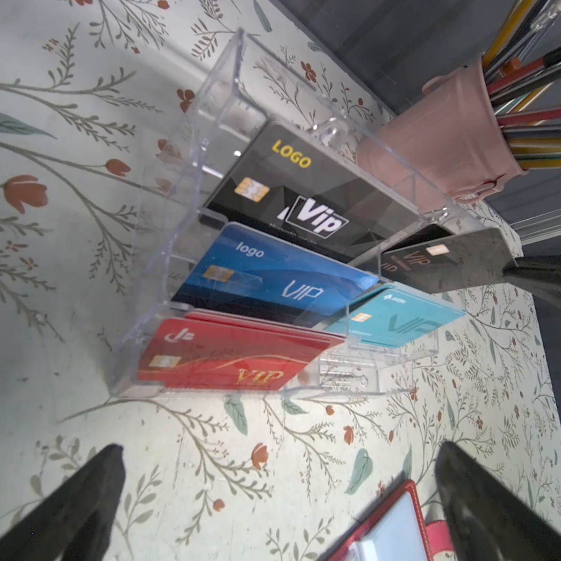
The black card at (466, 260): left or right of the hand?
Right.
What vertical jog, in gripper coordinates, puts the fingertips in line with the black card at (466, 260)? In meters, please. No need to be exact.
For the arm to point straight at the black card at (466, 260), its up/down shift in the tool frame is 0.02 m up.
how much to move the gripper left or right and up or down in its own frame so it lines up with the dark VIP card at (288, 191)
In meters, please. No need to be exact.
It's 0.01 m to the right and 0.06 m up in the gripper's frame.
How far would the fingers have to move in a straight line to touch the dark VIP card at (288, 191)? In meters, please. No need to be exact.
It measures 0.09 m.
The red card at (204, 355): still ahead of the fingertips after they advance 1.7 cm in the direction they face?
Yes.
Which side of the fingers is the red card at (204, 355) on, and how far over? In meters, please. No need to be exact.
0.03 m to the left, more or less.
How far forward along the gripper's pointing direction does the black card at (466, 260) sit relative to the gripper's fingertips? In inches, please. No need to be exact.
That'd be 4 in.
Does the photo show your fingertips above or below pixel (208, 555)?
In the photo, the fingertips are above pixel (208, 555).
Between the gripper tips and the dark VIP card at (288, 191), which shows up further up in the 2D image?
The dark VIP card at (288, 191) is further up in the 2D image.
